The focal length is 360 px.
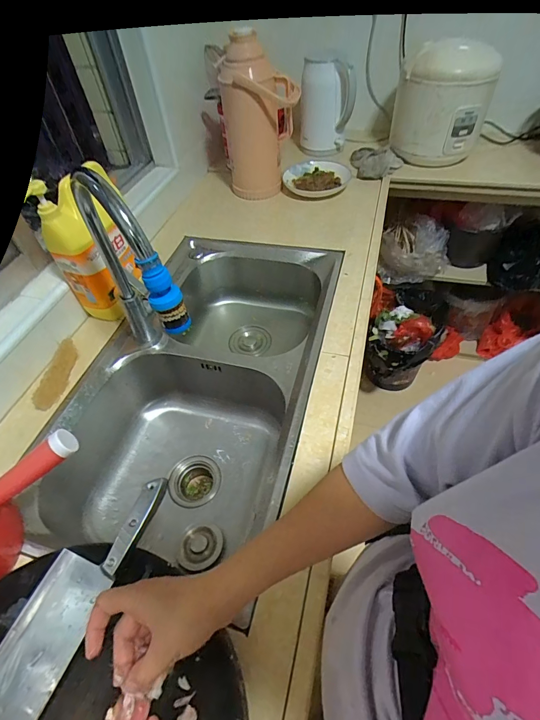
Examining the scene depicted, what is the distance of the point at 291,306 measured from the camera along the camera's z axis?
3.192ft

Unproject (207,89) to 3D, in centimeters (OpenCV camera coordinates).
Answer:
(-19.5, -84.1, 113.3)

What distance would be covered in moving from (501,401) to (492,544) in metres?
0.088

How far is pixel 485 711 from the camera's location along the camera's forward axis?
0.159m

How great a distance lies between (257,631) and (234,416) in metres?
0.434

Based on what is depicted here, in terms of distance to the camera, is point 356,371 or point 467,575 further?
point 356,371

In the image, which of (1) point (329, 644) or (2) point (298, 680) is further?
(2) point (298, 680)

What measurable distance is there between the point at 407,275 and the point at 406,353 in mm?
295

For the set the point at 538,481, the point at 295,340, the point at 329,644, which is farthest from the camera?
the point at 295,340

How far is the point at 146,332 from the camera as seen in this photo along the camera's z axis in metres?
0.751

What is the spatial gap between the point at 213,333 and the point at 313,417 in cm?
51.5

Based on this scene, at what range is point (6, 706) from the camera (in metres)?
0.367

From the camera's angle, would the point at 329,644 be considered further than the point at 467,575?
Yes

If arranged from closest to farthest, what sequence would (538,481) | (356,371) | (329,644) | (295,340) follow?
(538,481), (329,644), (356,371), (295,340)

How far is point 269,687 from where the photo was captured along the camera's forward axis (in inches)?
15.55

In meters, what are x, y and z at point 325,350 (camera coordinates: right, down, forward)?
(0.104, -0.018, 0.688)

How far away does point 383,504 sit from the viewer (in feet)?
1.019

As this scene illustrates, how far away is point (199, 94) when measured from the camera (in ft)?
3.709

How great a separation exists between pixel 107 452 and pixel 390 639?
2.141 ft

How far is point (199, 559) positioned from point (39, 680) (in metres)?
0.300

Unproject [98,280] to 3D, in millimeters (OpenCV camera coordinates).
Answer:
(-335, -156, 712)

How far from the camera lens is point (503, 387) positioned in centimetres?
23.2

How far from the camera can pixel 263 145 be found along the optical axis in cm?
102.3
